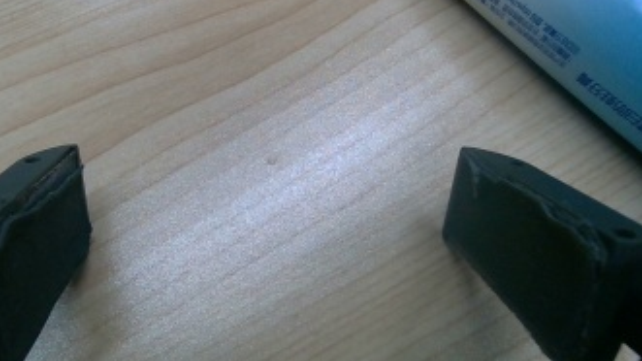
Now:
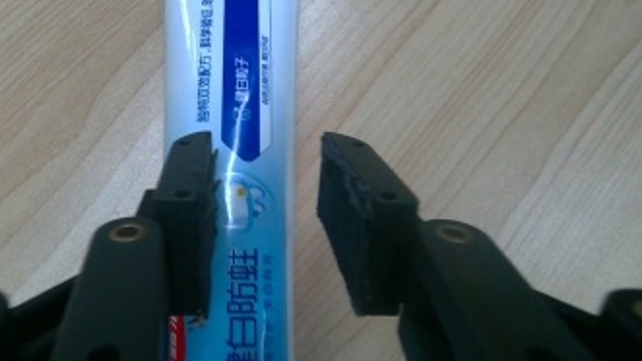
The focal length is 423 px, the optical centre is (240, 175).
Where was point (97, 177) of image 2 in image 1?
[311, 28]
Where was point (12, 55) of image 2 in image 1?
out of view
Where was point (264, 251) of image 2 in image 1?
moved
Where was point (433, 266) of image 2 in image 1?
on the gripper
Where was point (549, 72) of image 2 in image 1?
out of view
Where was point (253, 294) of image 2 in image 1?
moved
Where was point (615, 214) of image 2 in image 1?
out of view
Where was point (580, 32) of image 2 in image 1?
out of view
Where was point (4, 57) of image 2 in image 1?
out of view
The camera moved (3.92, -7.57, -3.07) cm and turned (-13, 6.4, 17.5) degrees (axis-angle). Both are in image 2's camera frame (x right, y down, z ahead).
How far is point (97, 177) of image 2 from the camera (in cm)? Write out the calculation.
Same point in image 1: (311, 28)
Lens distortion: small
Corrected for the turn = (311, 28) rotated by (13, -6.4, -17.5) degrees = (201, -98)
Parallax in y = -98 − 177 = -275 px
Pixels from centre = -98 − 175 = -273 px
Depth = (focal length × move down − pixels from centre × move ahead) / parallax = (423 × (-7.57) − (-273) × (-3.07)) / (-275) = (-3202.11 − 838.11) / (-275) = -4040.22 / (-275) = 14.7 cm
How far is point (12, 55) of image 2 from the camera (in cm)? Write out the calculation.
Same point in image 1: out of view, so can't triangulate
Estimated depth ≈ 15.4 cm
